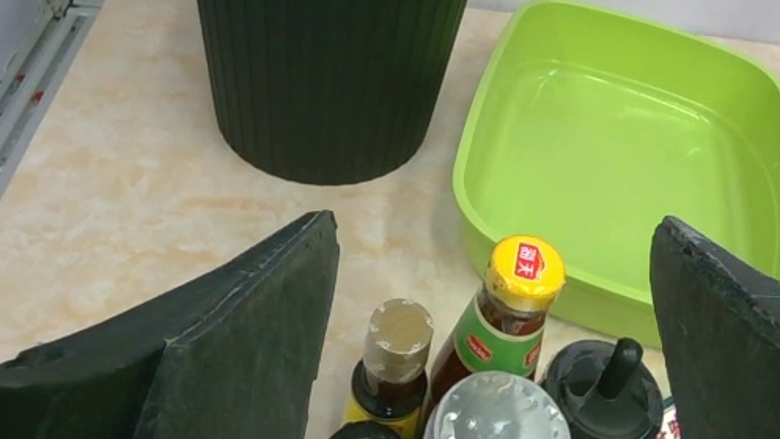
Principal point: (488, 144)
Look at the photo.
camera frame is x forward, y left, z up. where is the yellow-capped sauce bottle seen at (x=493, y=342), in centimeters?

(29.7, -0.2, -8.6)

